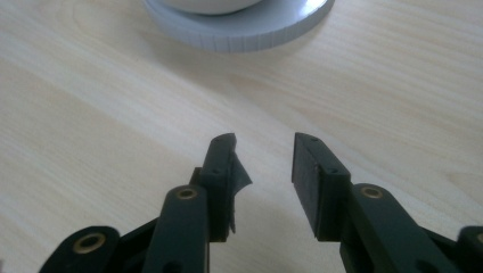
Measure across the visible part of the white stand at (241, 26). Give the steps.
True size ≈ 11.8 cm
Edge pixels: (160, 26), (316, 26)
Size in pixels = 316 − 160 = 156 px
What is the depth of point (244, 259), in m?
0.134
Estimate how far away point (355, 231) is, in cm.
6.8
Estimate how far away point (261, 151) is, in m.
0.155
